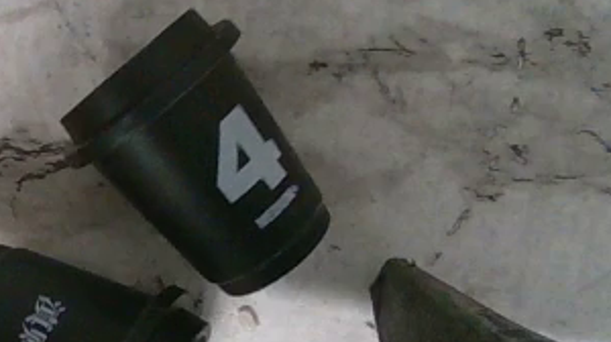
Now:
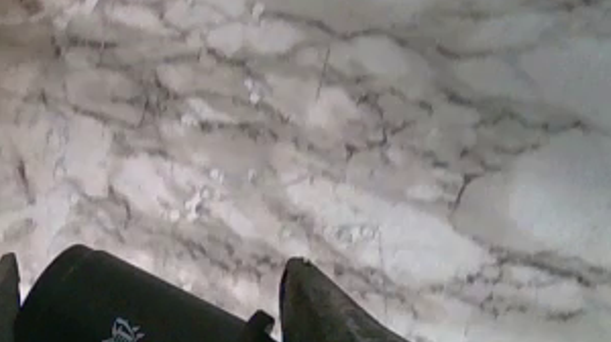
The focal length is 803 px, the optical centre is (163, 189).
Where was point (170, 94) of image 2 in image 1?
out of view
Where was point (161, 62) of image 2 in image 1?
out of view
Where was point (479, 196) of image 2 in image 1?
out of view
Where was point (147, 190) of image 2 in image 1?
out of view
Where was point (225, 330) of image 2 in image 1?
moved
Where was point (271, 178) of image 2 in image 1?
out of view
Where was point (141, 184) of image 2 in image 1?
out of view
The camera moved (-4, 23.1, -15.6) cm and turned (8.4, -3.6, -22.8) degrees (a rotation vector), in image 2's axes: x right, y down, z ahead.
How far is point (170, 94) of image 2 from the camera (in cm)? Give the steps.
Match in image 1: out of view, so can't triangulate
Estimated depth ≈ 30.9 cm
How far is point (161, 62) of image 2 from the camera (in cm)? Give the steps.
Match in image 1: out of view, so can't triangulate
Estimated depth ≈ 31.1 cm
